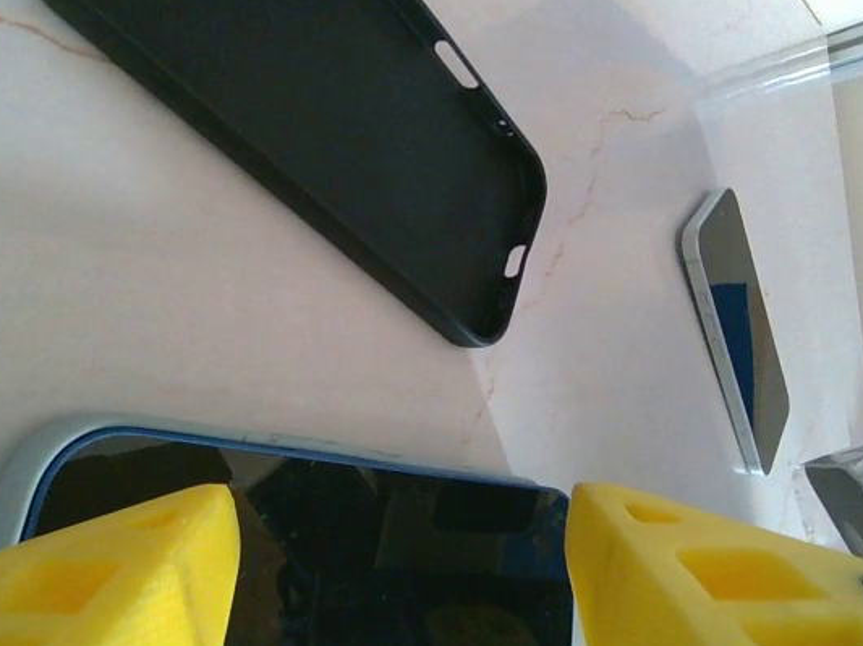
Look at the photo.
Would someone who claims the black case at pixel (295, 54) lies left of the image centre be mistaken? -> no
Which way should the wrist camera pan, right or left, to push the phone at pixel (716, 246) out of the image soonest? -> left
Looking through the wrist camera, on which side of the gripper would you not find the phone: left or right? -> left
